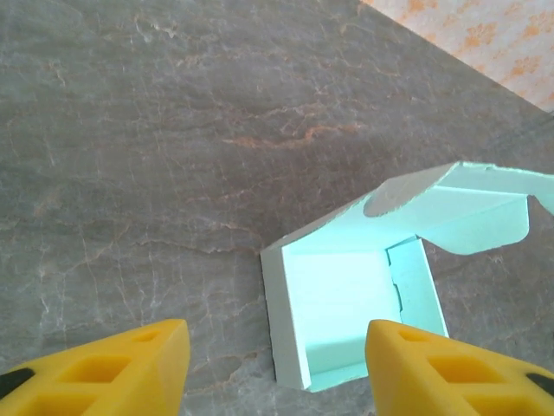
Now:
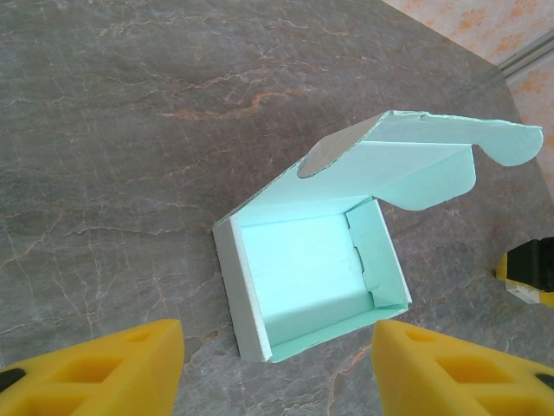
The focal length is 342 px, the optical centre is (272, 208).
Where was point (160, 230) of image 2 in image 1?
[213, 249]
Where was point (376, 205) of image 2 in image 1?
[420, 245]
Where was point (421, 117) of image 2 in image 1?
[487, 169]
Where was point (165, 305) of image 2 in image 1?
[211, 321]
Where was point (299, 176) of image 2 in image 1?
[366, 214]
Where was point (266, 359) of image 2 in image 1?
[305, 386]
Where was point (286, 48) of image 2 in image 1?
[340, 86]
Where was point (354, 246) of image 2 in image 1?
[394, 283]
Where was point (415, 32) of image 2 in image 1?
[466, 76]
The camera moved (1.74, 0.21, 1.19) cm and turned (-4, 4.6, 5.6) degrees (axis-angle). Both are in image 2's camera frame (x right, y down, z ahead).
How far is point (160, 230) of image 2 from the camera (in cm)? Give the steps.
Match in image 1: (213, 249)
Lens distortion: small
Without the rotation = (213, 249) rotated by (4, -4.6, -5.6) degrees = (188, 232)
Disparity in x = 188 - 160 = 28 px
Pixels from centre = 188 - 272 = -84 px
Depth = (focal length * move right - pixels from centre * move ahead) / disparity = (342 * 1.74 - (-84) * 1.19) / 28 = (595.08 - (-99.96)) / 28 = 695.04 / 28 = 24.8 cm
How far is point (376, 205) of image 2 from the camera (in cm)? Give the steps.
Match in image 1: (420, 245)
Lens distortion: small
Without the rotation = (420, 245) rotated by (4, -4.6, -5.6) degrees = (390, 207)
Disparity in x = 390 - 376 = 14 px
Pixels from centre = 390 - 272 = 118 px
Depth = (focal length * move right - pixels from centre * move ahead) / disparity = (342 * 1.74 - 118 * 1.19) / 14 = (595.08 - 140.42) / 14 = 454.66 / 14 = 32.5 cm
